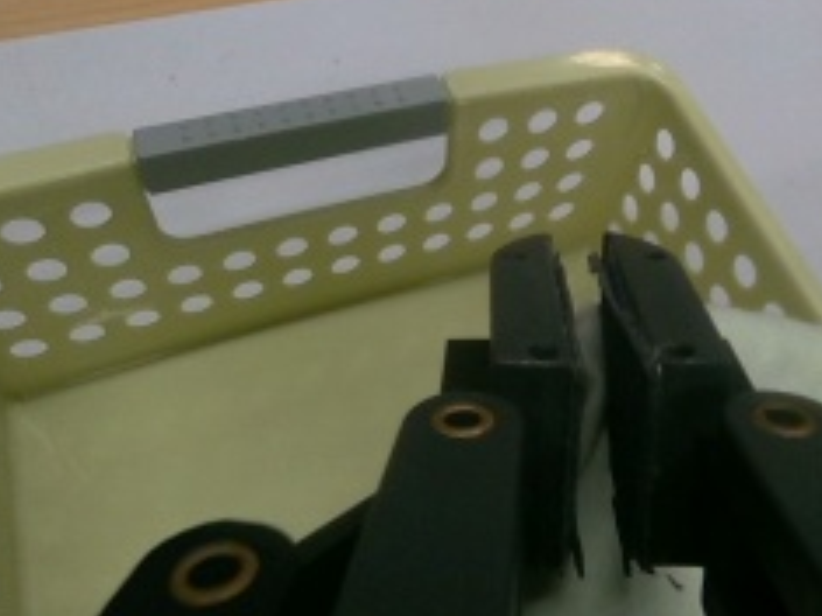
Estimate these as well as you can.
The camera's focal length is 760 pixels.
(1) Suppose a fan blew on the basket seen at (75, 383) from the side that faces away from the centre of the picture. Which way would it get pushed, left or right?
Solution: right
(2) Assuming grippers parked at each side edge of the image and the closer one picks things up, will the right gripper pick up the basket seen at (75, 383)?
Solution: no
